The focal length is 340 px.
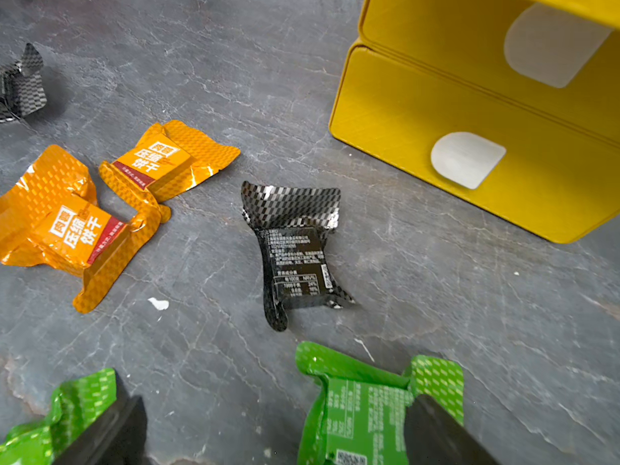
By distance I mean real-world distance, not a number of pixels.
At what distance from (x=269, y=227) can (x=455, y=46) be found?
142 millimetres

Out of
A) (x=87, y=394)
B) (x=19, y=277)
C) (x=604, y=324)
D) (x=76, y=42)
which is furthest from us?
(x=76, y=42)

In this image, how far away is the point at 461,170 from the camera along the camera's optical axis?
0.781 ft

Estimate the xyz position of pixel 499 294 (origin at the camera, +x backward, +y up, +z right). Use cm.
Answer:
(-23.2, -3.7, 11.9)

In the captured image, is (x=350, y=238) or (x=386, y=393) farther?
(x=350, y=238)

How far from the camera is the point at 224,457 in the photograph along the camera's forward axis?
15.4cm

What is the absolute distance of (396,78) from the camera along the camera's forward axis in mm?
220

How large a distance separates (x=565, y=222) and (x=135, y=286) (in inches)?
10.88

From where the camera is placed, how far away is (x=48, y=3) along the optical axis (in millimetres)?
304

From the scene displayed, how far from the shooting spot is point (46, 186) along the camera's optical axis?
0.18 metres

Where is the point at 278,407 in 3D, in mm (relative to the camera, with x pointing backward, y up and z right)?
(-170, -80, -17)

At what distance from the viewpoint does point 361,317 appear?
0.20m

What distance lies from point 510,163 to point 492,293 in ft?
0.26

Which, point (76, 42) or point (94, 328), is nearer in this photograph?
point (94, 328)

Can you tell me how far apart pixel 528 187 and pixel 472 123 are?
5.7 centimetres

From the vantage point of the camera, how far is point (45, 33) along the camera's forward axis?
0.28 metres

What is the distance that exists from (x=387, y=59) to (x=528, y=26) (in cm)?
7.1

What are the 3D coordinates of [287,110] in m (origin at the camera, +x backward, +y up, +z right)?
(-0.287, 0.099, -0.021)

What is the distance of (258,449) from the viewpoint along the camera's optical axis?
0.520 ft

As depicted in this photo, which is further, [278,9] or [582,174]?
[278,9]

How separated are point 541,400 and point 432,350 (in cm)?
6.0

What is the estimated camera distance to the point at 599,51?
0.565ft

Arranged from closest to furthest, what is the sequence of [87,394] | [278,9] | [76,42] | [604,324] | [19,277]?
[87,394]
[19,277]
[604,324]
[76,42]
[278,9]
